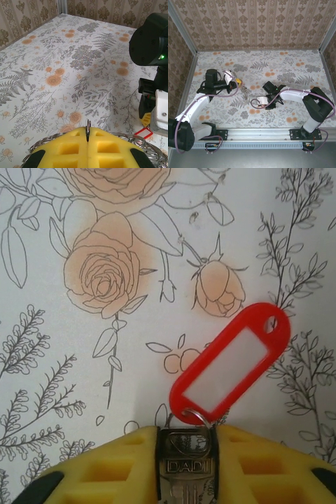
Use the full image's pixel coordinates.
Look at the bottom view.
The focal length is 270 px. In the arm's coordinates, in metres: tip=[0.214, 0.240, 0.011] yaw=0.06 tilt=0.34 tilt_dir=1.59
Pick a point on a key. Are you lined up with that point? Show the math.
Key: pixel (188, 470)
Spot straight below the gripper: (185, 435)
Error right in the image ≈ 0.000 m
Error up in the image ≈ -0.013 m
Image right, in the arm's axes = (cos(yaw), sin(yaw)) = (cos(0.06), sin(0.06)) = (0.998, 0.060)
Image up, in the arm's axes = (-sin(yaw), cos(yaw)) = (-0.060, 0.998)
Move = error right · image right + error up · image up = 0.000 · (0.998, 0.060) + (-0.013) · (-0.060, 0.998) = (0.001, -0.013) m
Goal = tip + move = (0.214, 0.240) + (0.001, -0.013) = (0.215, 0.227) m
Length of the move = √(0.001² + (-0.013)²) = 0.013 m
Lined up (within 0.02 m)? 0.013 < 0.02, so yes
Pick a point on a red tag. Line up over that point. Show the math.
Red tag: pixel (233, 368)
Spot straight below the gripper: (185, 435)
Error right in the image ≈ 0.016 m
Error up in the image ≈ 0.024 m
Image right, in the arm's axes = (cos(yaw), sin(yaw)) = (cos(0.06), sin(0.06)) = (0.998, 0.060)
Image up, in the arm's axes = (-sin(yaw), cos(yaw)) = (-0.060, 0.998)
Move = error right · image right + error up · image up = 0.016 · (0.998, 0.060) + 0.024 · (-0.060, 0.998) = (0.015, 0.025) m
Goal = tip + move = (0.214, 0.240) + (0.015, 0.025) = (0.229, 0.265) m
Length of the move = √(0.015² + 0.025²) = 0.029 m
Lined up to begin with (within 0.02 m)? 0.029 ≥ 0.02, so no
